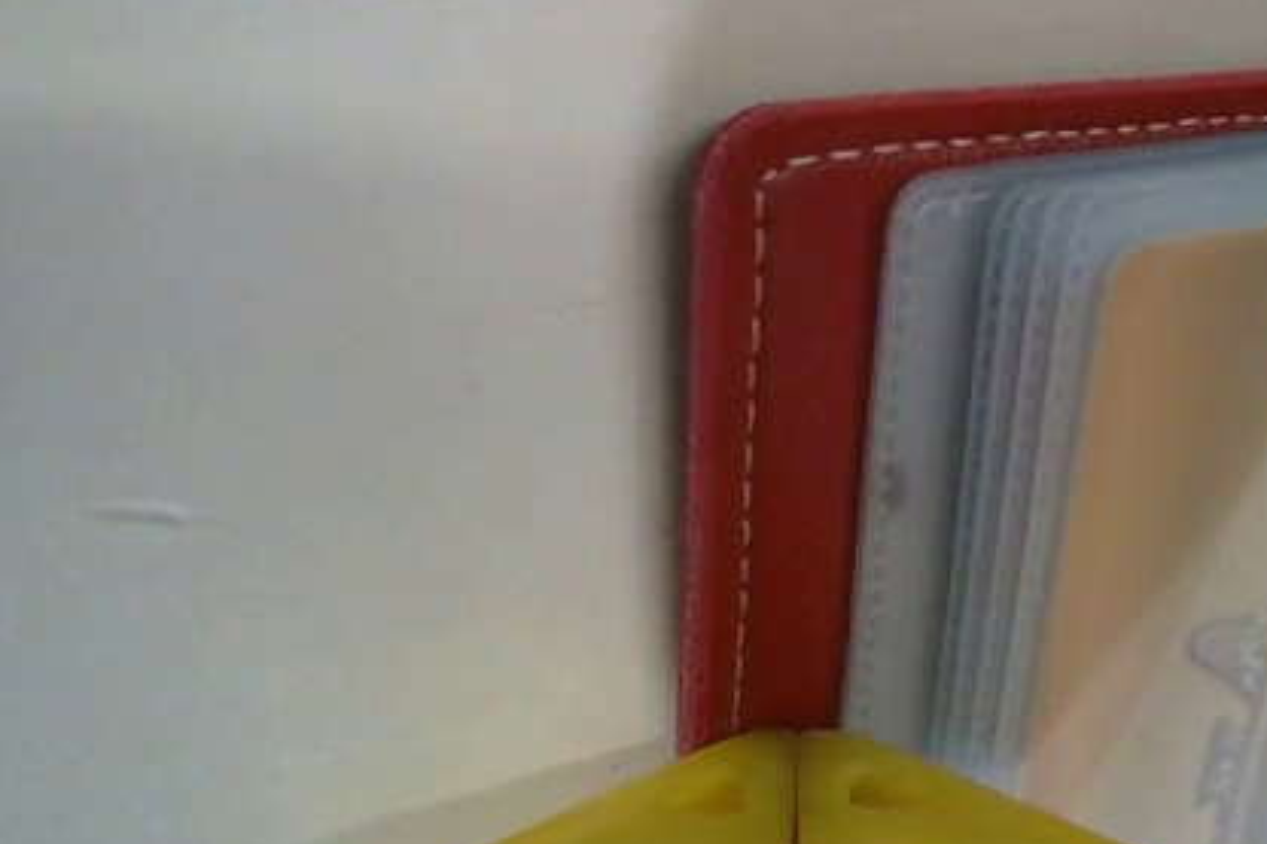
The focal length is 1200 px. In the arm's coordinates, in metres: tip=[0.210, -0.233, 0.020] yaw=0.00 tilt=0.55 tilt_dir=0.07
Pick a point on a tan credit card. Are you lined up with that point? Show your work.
Tan credit card: at (1204, 443)
Where the gripper would land: (766, 757)
Gap right in the picture ~ 0.035 m
Gap up in the picture ~ 0.023 m
Picture right, in the arm's axes = (cos(yaw), sin(yaw)) = (cos(0.00), sin(0.00)) = (1.000, 0.000)
Picture up, in the arm's axes = (-sin(yaw), cos(yaw)) = (0.000, 1.000)
Move = gap right * picture right + gap up * picture up = 0.035 * (1.000, 0.000) + 0.023 * (0.000, 1.000) = (0.035, 0.023) m
New position = tip + move = (0.210, -0.233) + (0.035, 0.023) = (0.245, -0.210) m
Distance to move = sqrt(0.035**2 + 0.023**2) = 0.042 m
Lined up (within 0.02 m)? 0.042 >= 0.02, so no
